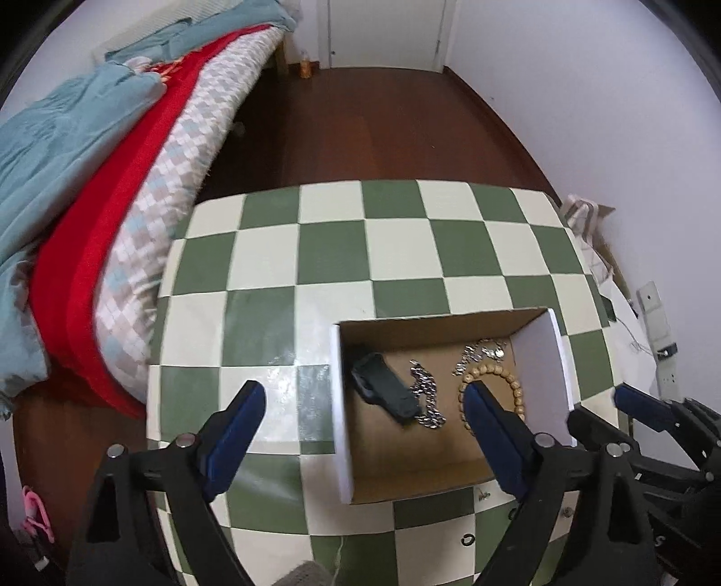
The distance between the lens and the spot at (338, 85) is 52 inches.
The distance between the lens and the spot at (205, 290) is 10 inches.
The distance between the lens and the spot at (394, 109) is 47 inches.
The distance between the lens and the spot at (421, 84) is 55 inches.
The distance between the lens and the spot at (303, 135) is 42 inches.
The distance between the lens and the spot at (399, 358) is 10 inches.
